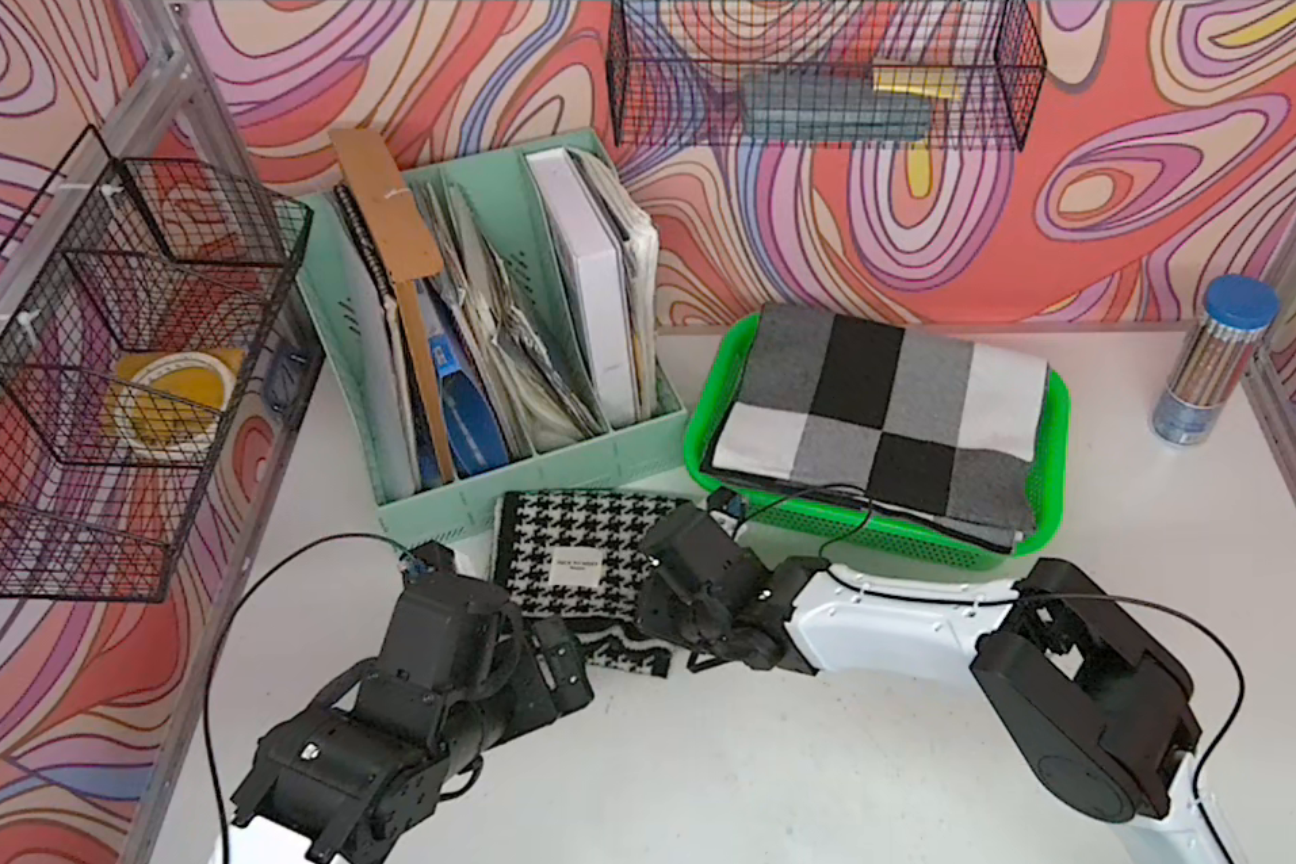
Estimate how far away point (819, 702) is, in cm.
92.7
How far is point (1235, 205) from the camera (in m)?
1.136
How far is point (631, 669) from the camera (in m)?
0.928
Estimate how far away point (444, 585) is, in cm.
59.2
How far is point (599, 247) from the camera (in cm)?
94.2
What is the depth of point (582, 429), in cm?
104.4
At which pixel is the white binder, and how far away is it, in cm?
(545, 412), 105.5 cm
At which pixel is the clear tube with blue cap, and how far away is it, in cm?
(1238, 309), 98.0 cm
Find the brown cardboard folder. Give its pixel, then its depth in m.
(413, 260), 0.812 m
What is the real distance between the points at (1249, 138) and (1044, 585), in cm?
73.5
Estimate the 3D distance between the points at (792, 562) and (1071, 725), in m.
0.260
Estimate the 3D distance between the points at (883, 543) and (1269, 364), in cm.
62.3
